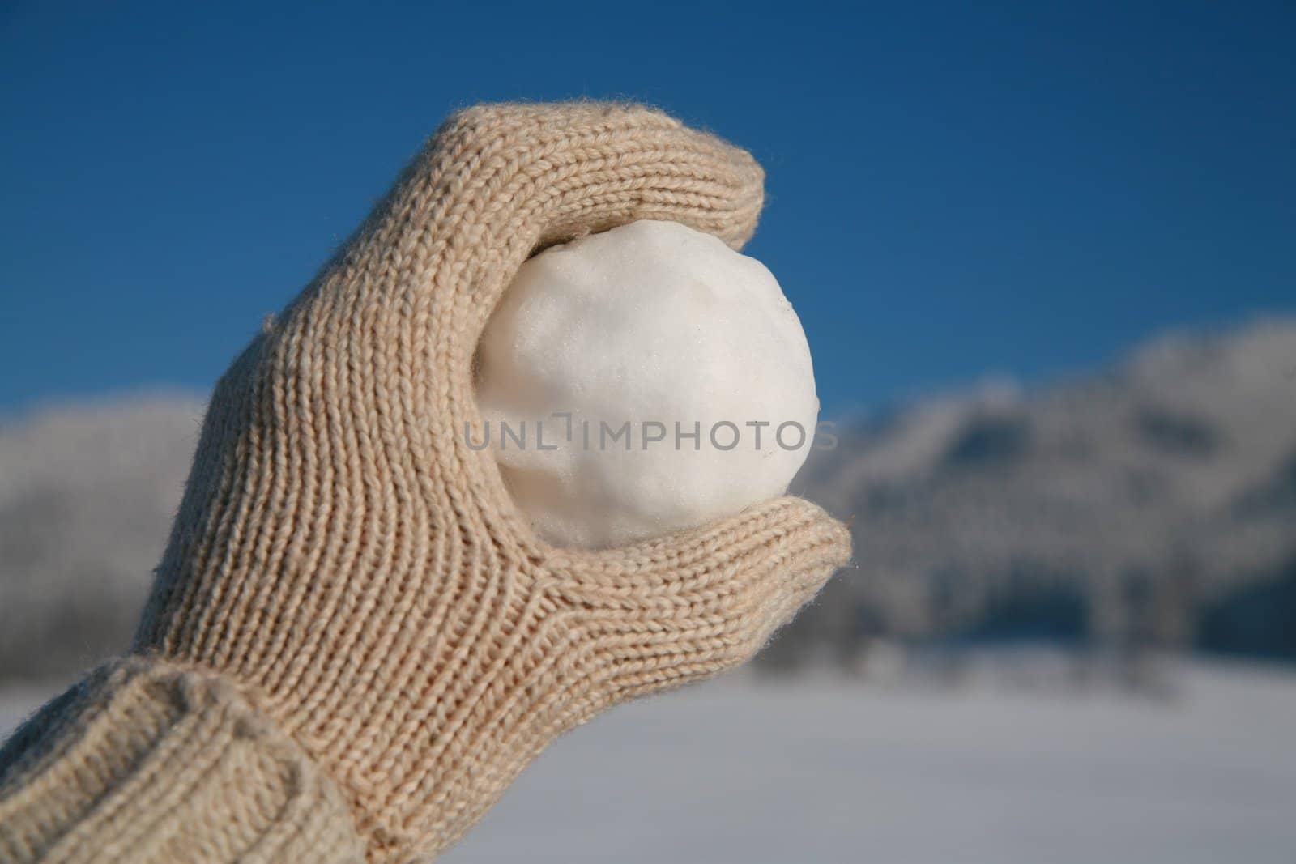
### Camera distance of the snowball? Tell me briefly.
The snowball lies at roughly 328 mm from the camera.

### Tell me the distance from the viewpoint to point (667, 209). Answer in a sentence.
From the viewpoint of this photo, point (667, 209) is 344 mm away.

### Give the depth of point (722, 609) relative to the camera. Tell me briefly.
The range from the camera to point (722, 609) is 321 mm.

### Work out how far point (560, 377) is from the camera's viewpoint. Tell me briefly.
Looking through the camera, point (560, 377) is about 330 mm away.

### what's the real distance the snowball seen at (643, 385) to point (667, 209)
Answer in a sentence.
The direct distance between the snowball seen at (643, 385) and point (667, 209) works out to 42 mm.

### distance camera point (728, 571)
Tell me briefly.
The scene depth at point (728, 571) is 323 mm.

